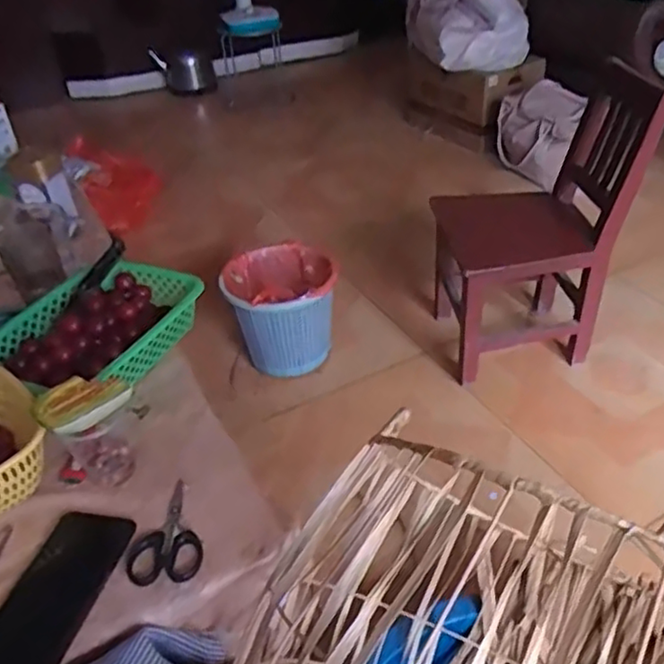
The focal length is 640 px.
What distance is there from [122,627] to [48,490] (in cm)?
18.6

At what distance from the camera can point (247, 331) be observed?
1303 millimetres

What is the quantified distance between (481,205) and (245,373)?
2.115ft

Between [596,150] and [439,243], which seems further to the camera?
[439,243]

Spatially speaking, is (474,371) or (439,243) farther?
(439,243)

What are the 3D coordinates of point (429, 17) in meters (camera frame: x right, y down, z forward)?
(0.326, -1.048, 2.159)

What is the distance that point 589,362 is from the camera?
1358mm

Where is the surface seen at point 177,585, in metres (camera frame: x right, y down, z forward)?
(-0.133, 0.219, 0.559)

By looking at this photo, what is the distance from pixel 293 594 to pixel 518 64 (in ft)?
6.752

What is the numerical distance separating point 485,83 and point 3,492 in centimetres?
200.7

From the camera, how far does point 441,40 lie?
2.143m

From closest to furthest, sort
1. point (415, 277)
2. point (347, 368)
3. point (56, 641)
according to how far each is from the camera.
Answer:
point (56, 641) < point (347, 368) < point (415, 277)

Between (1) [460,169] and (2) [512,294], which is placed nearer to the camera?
(2) [512,294]

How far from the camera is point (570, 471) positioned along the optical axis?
120.1cm

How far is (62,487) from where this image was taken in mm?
662

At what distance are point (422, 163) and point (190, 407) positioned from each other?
5.437 ft

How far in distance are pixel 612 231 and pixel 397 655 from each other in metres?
0.831

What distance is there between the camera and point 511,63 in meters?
2.192

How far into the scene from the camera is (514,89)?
7.096ft

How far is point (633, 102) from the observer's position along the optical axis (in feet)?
3.760

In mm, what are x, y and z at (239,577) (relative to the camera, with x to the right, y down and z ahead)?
(-82, 219, 573)

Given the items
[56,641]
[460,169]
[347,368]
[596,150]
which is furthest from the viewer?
[460,169]

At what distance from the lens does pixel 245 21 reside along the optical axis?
251.9 centimetres
